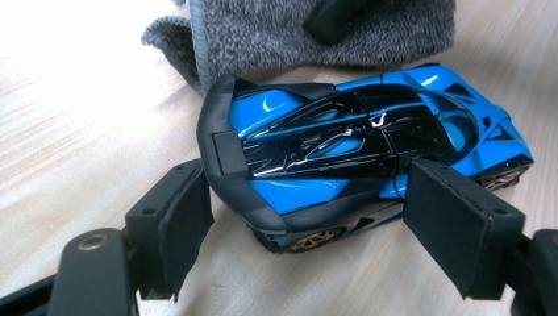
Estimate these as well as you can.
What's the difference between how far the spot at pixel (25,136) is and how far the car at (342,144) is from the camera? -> Looks like 0.033 m.
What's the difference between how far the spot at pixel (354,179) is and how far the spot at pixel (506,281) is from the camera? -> Looks like 0.030 m.
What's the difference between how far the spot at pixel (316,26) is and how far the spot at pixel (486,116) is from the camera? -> Looks like 0.031 m.
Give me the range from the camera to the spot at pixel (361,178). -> Somewhere near 0.091 m.
